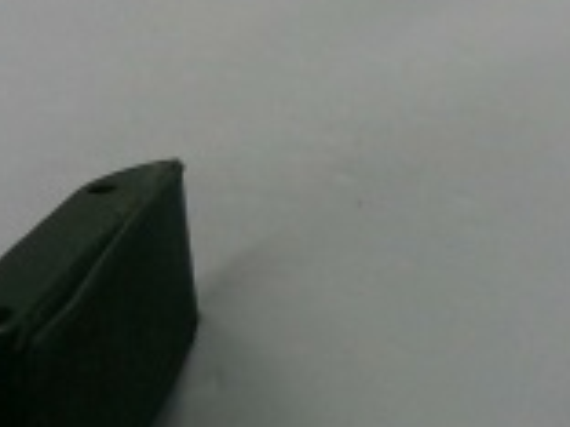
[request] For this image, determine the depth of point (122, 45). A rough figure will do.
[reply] About 5 in.
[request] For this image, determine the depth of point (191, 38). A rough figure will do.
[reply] About 5 in.
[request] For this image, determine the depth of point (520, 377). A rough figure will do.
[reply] About 4 in.
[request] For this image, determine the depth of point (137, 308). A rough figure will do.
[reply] About 3 in.
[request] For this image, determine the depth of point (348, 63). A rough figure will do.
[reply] About 5 in.
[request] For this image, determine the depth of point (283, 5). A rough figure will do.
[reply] About 6 in.
